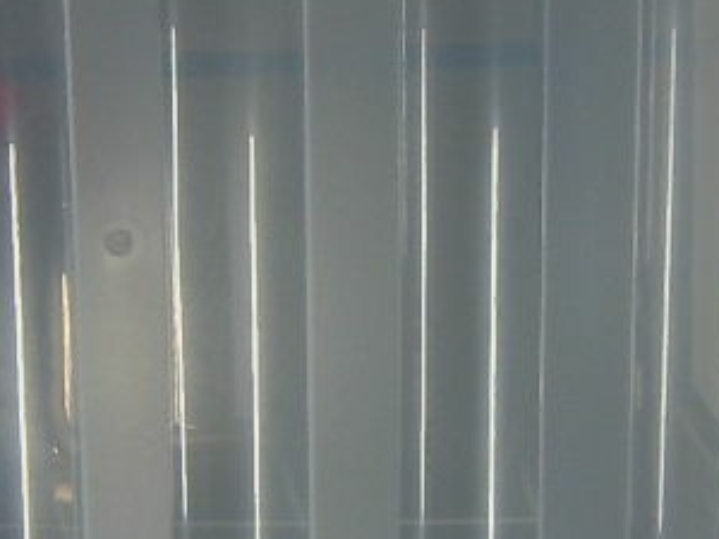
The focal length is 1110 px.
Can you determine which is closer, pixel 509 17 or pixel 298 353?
pixel 509 17

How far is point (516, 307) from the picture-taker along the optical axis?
1.515ft

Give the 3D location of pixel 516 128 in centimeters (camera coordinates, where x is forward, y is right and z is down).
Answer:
(44.6, 6.3, -5.7)

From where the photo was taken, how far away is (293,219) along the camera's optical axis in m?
0.470

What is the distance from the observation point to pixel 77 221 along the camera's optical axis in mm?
485

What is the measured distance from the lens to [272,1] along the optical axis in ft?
1.485

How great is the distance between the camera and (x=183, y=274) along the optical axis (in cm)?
48.3

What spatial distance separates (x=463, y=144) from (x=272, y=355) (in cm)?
12.1

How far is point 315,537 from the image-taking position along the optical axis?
497mm

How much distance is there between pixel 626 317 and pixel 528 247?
51 mm

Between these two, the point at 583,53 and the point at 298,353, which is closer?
the point at 583,53

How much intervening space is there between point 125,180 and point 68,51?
0.057 metres

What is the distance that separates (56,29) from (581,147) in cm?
21.9

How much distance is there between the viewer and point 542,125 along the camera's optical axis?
1.458ft

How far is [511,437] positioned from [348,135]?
145 millimetres

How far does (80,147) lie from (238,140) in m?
0.065

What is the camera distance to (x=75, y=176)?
0.481 m

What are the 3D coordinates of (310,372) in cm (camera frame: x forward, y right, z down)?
(48.2, -2.0, 4.3)

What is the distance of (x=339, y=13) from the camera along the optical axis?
0.449 meters

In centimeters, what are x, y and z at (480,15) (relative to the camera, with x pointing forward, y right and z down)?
(44.0, 4.8, -10.2)
